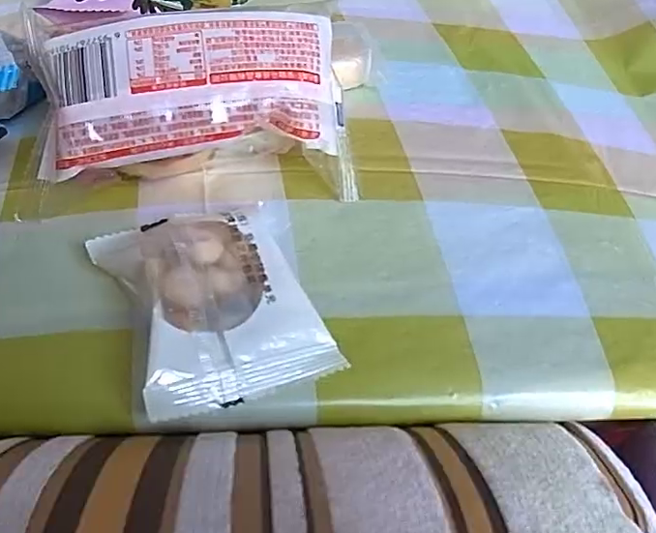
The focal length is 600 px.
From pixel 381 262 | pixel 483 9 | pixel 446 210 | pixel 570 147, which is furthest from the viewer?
pixel 483 9

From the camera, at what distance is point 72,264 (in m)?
0.200

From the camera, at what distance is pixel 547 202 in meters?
0.258

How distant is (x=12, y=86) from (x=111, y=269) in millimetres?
85

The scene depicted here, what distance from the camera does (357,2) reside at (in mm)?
362

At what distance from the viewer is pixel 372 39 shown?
1.083ft

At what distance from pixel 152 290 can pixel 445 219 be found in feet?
0.396

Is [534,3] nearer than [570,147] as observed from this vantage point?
No

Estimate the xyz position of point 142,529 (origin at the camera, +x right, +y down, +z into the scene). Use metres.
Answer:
(-0.038, 0.055, 0.111)

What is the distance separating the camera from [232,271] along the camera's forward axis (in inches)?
7.27

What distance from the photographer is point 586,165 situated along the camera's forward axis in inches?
11.17

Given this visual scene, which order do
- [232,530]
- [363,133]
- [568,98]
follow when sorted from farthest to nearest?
[568,98] > [363,133] > [232,530]

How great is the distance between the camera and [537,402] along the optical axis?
0.195 m

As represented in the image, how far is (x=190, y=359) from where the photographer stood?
168mm

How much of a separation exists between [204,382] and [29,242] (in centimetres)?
9.6

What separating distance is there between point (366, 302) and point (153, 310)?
0.238 feet

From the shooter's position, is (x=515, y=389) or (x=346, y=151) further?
(x=346, y=151)

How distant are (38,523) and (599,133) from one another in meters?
0.323

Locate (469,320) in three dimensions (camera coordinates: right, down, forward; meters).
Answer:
(0.050, 0.017, 0.207)

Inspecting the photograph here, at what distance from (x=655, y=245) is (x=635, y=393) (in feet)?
0.291

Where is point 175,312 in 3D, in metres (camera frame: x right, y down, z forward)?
(-0.045, 0.013, 0.173)

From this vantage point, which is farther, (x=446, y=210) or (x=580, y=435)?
(x=446, y=210)

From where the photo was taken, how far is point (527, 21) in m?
0.376
